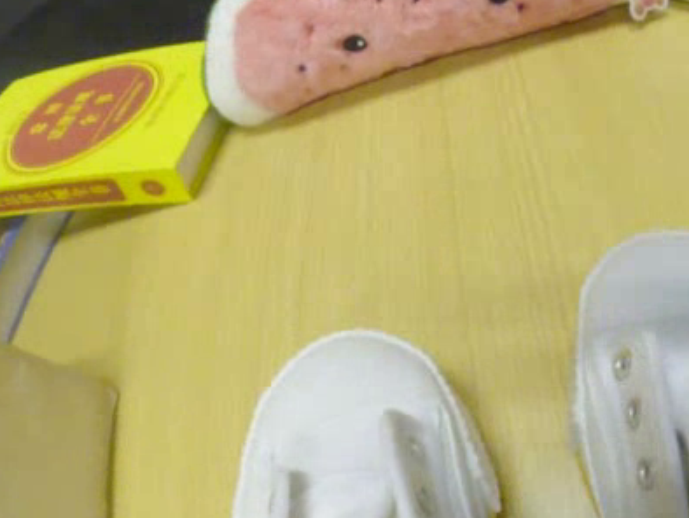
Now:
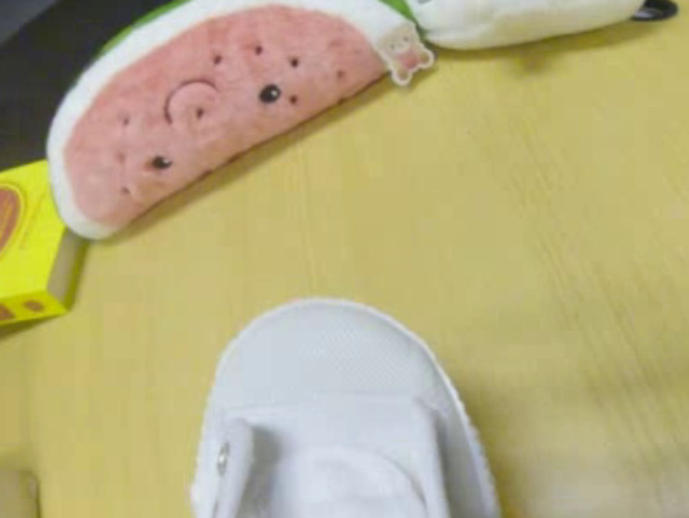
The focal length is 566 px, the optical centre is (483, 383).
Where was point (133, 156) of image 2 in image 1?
[324, 31]
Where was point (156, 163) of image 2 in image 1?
[348, 43]
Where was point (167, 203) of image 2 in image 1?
[340, 96]
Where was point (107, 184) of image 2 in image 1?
[283, 58]
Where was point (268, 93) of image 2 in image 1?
out of view
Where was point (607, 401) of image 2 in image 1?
out of view
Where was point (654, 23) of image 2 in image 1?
out of view
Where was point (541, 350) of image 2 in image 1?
out of view
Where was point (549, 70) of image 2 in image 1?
out of view
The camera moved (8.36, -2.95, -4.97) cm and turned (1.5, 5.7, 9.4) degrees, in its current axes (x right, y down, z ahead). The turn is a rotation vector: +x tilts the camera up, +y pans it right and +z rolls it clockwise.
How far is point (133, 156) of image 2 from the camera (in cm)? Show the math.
Match in image 1: (324, 31)
Lens distortion: too large to triangulate
Depth by eye ≈ 29.7 cm
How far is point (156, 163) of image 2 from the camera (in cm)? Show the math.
Match in image 1: (348, 43)
Lens distortion: too large to triangulate
Depth by eye ≈ 31.0 cm
